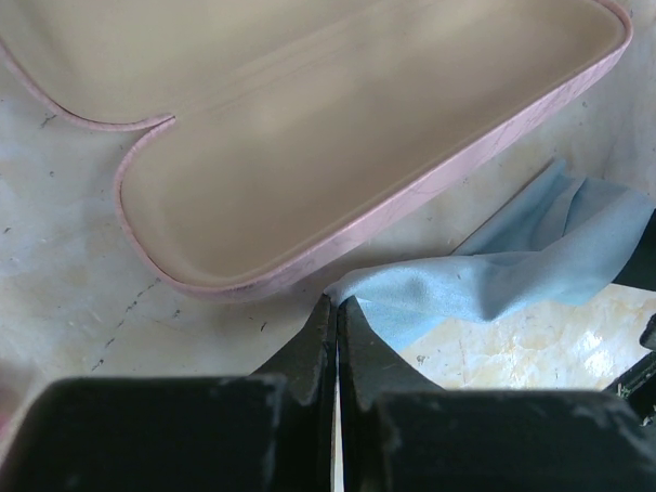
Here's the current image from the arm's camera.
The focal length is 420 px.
Of the spot at [394, 188] and the spot at [462, 7], the one farther from the camera is the spot at [462, 7].
In this image, the depth of the spot at [592, 12] is roughly 13.3 cm.
Looking through the camera, the spot at [81, 251] is about 11.9 cm away.
The distance between the camera and the spot at [69, 369] comes out to 12.2 cm.
